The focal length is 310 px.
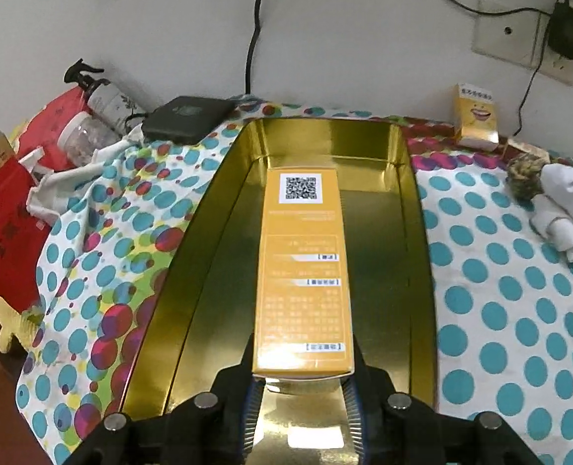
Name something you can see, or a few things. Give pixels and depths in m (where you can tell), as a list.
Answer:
- small orange box (476, 122): 0.298 m
- open gold tin tray (411, 196)
- long orange box (303, 266): 0.101 m

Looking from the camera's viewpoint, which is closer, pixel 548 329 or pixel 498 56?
pixel 548 329

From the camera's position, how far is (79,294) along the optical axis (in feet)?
0.782

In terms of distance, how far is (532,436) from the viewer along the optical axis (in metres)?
0.116

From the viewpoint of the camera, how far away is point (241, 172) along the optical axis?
287 millimetres

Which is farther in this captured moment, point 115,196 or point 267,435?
point 115,196

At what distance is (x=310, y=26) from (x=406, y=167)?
0.241 m

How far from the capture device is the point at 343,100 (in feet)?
1.292

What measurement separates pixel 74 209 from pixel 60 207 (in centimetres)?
6.2

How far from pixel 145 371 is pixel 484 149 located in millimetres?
409

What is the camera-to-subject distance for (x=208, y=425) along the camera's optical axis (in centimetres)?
6.6

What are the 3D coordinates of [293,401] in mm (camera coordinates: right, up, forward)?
(3, -101, 162)

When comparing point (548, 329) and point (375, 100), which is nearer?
point (548, 329)

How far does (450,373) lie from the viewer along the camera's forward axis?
0.533 ft

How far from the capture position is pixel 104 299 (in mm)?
231

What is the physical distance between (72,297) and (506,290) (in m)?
0.386

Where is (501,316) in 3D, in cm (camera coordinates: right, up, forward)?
(16.1, -6.0, 18.1)

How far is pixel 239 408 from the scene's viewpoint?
7.2 cm
